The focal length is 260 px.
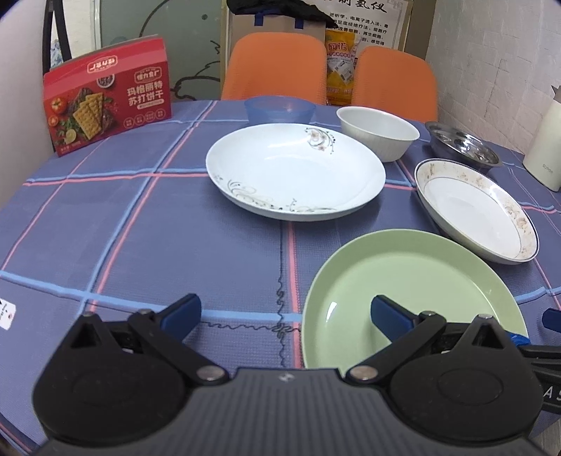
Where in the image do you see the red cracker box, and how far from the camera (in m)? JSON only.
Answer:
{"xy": [109, 109], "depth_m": 0.312}

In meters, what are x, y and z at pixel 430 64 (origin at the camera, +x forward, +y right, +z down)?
(1.004, 0.736, -0.883)

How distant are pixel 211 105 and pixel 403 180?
1.212 ft

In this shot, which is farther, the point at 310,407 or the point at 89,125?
the point at 89,125

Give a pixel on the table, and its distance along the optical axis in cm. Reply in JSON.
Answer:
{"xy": [140, 246], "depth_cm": 18.8}

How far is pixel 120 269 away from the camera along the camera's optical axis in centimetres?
17.0

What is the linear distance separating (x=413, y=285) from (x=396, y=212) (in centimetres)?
9.1

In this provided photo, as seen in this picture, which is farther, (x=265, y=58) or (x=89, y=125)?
(x=265, y=58)

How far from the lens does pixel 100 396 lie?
0.040 meters

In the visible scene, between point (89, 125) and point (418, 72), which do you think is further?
point (418, 72)

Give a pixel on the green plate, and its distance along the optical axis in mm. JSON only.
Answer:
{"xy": [414, 291], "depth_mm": 176}

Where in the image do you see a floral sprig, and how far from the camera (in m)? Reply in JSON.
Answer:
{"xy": [320, 140], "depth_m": 0.308}

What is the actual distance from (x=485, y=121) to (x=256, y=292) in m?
1.028

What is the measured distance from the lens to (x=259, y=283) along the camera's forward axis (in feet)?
0.574

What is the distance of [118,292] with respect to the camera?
6.12 inches

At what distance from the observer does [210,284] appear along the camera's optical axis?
0.560ft

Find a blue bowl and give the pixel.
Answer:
(279, 109)

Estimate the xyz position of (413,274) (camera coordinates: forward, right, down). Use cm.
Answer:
(18.6, 9.7, 3.3)

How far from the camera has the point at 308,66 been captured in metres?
0.747

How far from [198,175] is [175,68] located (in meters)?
1.354

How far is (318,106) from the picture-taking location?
18.25 inches

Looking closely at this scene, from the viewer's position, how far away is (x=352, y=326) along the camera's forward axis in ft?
0.510
